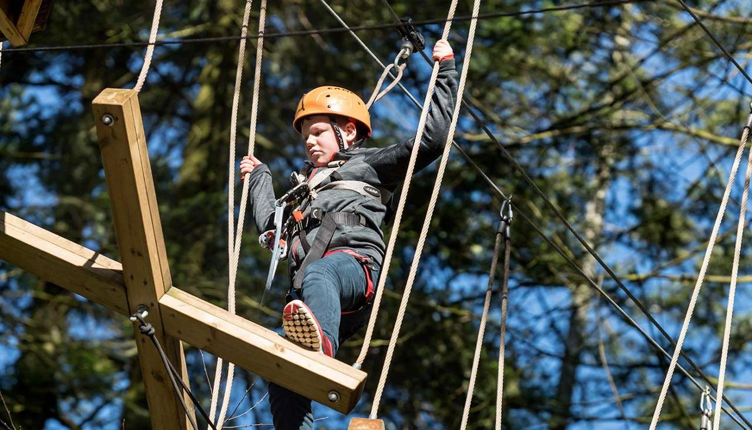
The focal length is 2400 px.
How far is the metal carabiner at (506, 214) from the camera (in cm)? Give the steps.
Edge pixels: (508, 196), (504, 238)
True size ≈ 15.4 cm
Size in the image = √((508 - 504)² + (238 - 196)²) = 42 px
Depth = focal length · true size / size in the image = 2400 · 15.4 / 42 = 880.0 cm
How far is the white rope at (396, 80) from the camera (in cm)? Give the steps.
Edge pixels: (394, 64), (368, 110)
True size ≈ 20.1 cm
Size in the image = √((394 - 368)² + (110 - 64)²) = 53 px
Depth = focal length · true size / size in the image = 2400 · 20.1 / 53 = 910.2 cm
